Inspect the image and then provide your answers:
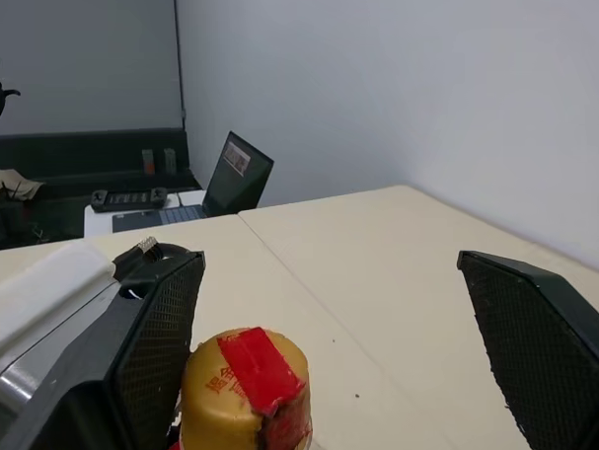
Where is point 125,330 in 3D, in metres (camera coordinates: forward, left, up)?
(0.063, 0.029, -0.017)

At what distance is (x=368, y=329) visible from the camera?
0.43 m

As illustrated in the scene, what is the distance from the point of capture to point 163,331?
75 millimetres

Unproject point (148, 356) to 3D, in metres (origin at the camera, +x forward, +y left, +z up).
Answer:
(0.067, 0.026, -0.023)

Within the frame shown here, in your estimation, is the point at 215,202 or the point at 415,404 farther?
the point at 215,202

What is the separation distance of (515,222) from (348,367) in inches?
17.87

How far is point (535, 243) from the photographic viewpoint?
0.64m

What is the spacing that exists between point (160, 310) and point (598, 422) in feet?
0.25

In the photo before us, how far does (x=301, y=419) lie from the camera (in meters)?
0.09

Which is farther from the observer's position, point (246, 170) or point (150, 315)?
point (246, 170)

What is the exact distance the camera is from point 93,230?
947 mm

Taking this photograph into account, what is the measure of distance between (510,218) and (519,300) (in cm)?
67.4

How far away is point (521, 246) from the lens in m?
0.62

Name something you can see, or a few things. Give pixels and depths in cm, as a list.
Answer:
- yellowish cap (242, 393): 7.8 cm

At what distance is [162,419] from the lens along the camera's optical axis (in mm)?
72

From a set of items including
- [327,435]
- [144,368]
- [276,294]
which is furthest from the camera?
[276,294]

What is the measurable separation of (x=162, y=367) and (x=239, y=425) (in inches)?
0.73

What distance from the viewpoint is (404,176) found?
0.87 m
